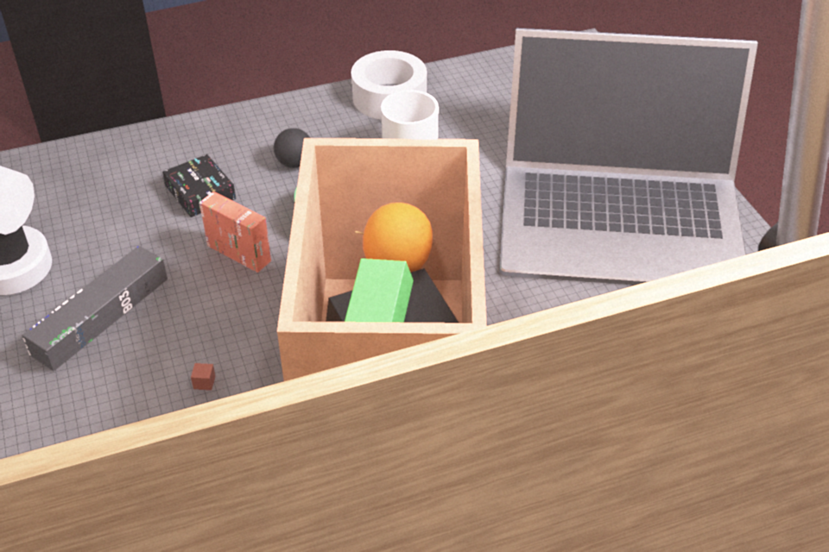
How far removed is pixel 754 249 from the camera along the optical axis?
143.2cm

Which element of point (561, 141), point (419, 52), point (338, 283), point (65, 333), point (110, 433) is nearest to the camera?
point (110, 433)

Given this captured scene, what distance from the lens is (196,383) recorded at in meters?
1.256

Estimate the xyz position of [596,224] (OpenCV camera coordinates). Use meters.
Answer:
(0.243, -0.069, 1.447)

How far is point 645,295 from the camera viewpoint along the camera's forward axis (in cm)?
78.3

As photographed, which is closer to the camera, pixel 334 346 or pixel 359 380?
pixel 359 380

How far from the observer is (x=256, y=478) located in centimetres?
75.5

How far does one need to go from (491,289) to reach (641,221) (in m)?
0.236

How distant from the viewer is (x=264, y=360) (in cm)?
129.7

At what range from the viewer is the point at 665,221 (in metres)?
1.454

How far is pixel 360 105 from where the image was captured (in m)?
1.639

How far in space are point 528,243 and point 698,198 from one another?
255 millimetres

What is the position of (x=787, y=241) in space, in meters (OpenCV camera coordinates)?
(0.408, -0.038, 1.184)

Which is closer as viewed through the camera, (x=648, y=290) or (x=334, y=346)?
(x=648, y=290)

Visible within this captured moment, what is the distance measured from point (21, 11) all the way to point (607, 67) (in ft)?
6.163

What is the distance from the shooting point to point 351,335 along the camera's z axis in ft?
3.395

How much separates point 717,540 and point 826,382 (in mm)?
234
